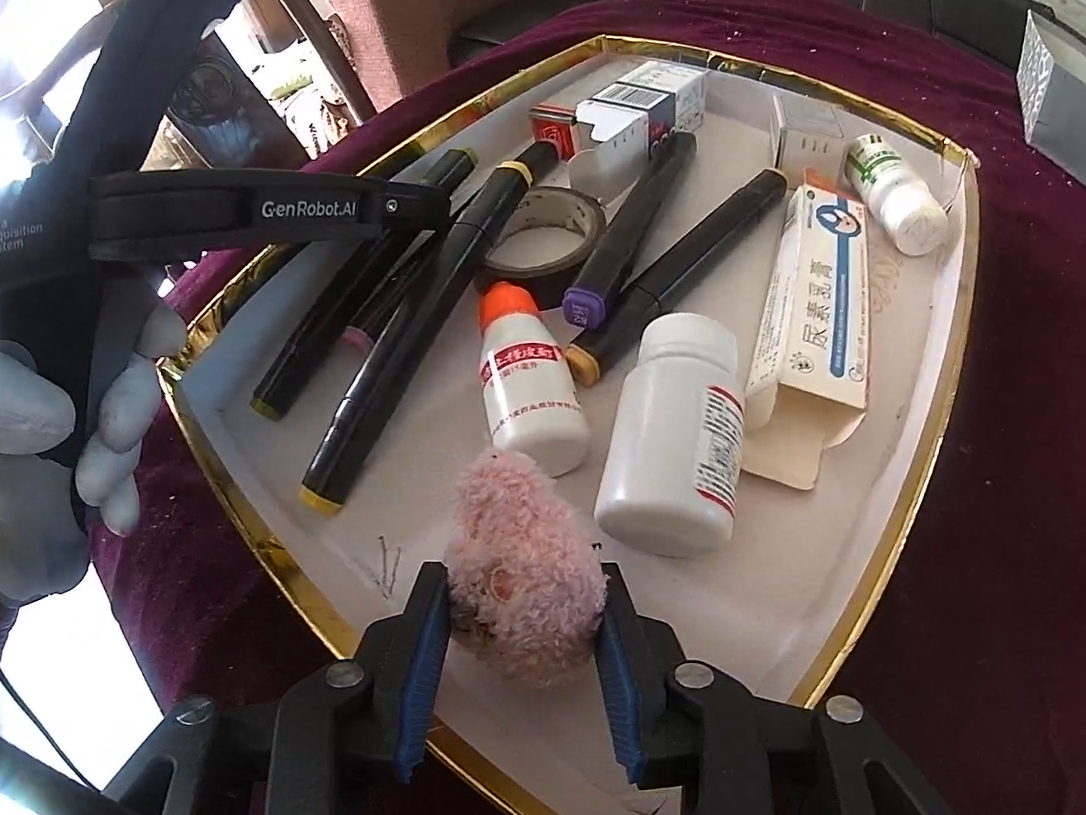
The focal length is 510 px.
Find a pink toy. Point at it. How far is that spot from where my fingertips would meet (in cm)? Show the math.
Where the fingertips would meet: at (523, 594), depth ≈ 12.9 cm
Pink toy: at (524, 567), depth ≈ 9.6 cm
Ahead = object depth - fingertip depth = 9.6 - 12.9 = -3.3 cm
Right of the fingertips ≈ 0.0 cm
Down from the fingertips ≈ -1.5 cm
Distance = sqrt(ahead^2 + right^2 + down^2) = sqrt((-3.3)^2 + 0.0^2 + (-1.5)^2) = 3.6 cm
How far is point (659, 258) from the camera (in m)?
0.17
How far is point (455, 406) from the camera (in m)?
0.17
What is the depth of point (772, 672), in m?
0.11
